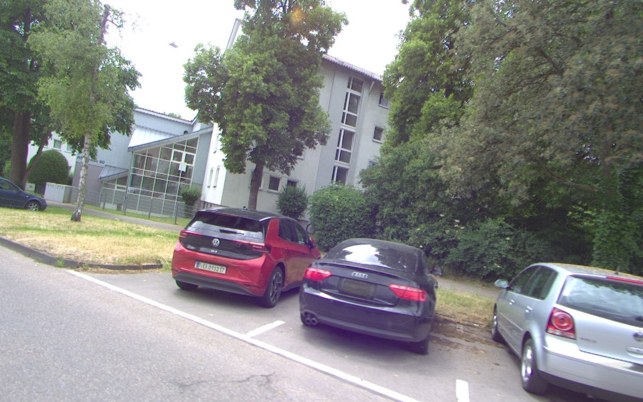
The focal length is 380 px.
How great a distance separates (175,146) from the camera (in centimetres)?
3527

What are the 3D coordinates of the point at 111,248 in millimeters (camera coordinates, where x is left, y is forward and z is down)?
(4495, 8108, 985)

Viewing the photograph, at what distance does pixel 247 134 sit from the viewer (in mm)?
17050

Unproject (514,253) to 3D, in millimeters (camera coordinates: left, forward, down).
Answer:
(-6675, 12857, 1733)

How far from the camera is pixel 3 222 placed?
9.74 meters

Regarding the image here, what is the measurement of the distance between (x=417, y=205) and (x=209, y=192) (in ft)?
62.9

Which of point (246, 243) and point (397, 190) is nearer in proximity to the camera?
point (246, 243)

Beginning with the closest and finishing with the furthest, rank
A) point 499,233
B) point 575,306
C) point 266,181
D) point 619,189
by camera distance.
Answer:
1. point 575,306
2. point 619,189
3. point 499,233
4. point 266,181

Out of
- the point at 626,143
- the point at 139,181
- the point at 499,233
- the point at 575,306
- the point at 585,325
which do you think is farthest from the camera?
the point at 139,181

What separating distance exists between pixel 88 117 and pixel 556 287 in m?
14.2

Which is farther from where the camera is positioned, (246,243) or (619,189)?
(619,189)

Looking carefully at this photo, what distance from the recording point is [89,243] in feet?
27.2

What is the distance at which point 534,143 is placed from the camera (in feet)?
22.2

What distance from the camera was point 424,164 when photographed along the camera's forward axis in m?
14.7

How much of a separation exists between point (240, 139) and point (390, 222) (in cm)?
776

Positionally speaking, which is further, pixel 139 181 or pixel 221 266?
pixel 139 181

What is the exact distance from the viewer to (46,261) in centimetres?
683

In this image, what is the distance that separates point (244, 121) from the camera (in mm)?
17461

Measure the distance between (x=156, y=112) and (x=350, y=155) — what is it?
20523 millimetres

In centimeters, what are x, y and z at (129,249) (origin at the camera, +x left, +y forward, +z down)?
(422, 832, 104)

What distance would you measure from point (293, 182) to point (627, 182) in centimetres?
2340

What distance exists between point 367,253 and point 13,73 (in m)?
19.9

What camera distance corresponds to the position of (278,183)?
25963 millimetres
